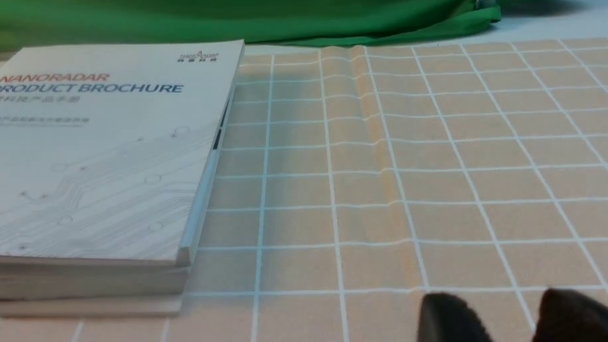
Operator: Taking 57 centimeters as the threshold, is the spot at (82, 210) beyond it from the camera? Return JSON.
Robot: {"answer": false}
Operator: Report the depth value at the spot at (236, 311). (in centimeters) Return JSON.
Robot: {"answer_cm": 31.7}
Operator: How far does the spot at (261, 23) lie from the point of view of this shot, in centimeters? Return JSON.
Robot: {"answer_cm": 60.6}
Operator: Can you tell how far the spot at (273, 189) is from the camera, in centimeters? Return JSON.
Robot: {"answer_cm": 40.6}
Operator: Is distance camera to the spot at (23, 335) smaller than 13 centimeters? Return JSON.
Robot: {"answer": false}
